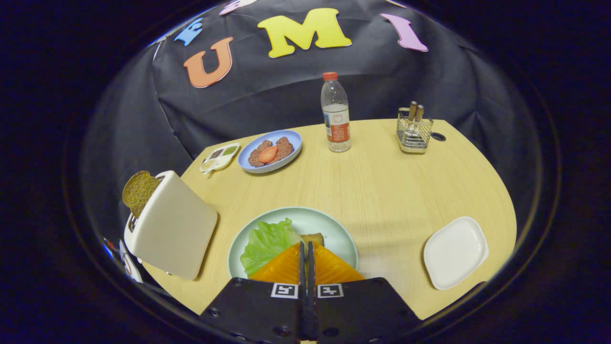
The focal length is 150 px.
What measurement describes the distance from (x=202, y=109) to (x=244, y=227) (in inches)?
29.99

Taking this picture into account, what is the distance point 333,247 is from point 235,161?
0.438 m

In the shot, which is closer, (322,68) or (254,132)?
(322,68)

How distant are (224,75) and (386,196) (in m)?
0.826

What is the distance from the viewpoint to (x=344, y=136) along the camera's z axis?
1.210 ft

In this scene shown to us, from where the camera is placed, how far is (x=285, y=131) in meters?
0.489

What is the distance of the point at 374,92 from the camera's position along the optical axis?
0.523m

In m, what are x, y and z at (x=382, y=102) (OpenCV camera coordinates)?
(0.319, -0.365, 0.554)

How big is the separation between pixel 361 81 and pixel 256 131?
1.818 ft

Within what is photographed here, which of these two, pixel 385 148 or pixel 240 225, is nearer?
pixel 240 225

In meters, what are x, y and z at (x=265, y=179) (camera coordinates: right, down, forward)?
(-0.112, 0.013, 0.377)

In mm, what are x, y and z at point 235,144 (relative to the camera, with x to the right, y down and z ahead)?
(-299, -140, 552)

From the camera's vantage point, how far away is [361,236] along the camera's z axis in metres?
0.219

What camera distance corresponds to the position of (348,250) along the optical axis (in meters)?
0.190

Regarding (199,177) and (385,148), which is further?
(199,177)

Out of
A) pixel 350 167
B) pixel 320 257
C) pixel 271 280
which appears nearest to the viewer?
pixel 271 280

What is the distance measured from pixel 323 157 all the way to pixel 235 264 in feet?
1.130

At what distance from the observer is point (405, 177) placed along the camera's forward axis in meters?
0.294

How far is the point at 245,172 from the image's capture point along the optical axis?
0.419 metres

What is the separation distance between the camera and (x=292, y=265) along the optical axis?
0.095 m

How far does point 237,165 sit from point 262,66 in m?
0.496

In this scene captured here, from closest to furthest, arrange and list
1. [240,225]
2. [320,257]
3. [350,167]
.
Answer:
[320,257] → [240,225] → [350,167]

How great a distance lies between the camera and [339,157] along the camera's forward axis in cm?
38.8
